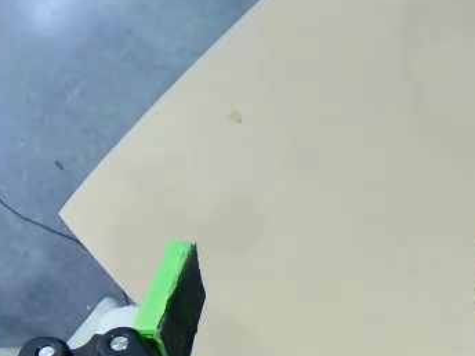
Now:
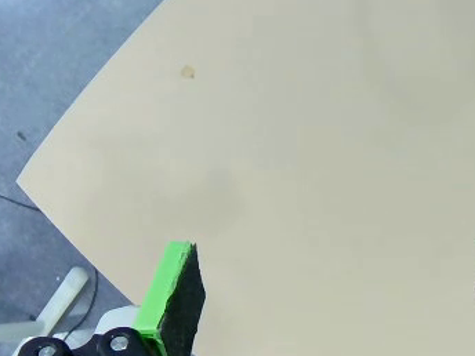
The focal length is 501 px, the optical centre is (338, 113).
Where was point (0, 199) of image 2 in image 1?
[34, 225]
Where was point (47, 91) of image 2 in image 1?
[87, 122]
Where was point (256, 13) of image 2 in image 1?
[303, 61]
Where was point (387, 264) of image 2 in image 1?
[424, 311]
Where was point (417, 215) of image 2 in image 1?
[455, 265]
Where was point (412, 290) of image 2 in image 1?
[447, 337]
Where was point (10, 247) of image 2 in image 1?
[42, 273]
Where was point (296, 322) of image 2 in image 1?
out of view
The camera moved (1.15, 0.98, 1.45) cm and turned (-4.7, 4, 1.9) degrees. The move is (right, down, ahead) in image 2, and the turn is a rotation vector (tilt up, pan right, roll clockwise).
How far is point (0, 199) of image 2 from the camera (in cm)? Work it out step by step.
Match in image 1: (34, 225)
Lens distortion: too large to triangulate
Estimated depth ~ 141.9 cm
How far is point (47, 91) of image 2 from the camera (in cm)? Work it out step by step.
Match in image 1: (87, 122)
Lens distortion: too large to triangulate
Estimated depth ~ 154.3 cm
